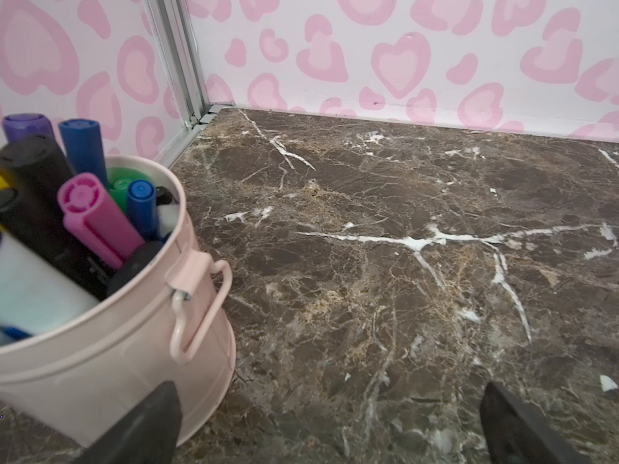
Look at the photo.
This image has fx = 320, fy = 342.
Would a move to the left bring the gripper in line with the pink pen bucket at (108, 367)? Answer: Yes
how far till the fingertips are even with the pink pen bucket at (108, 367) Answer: 13 millimeters
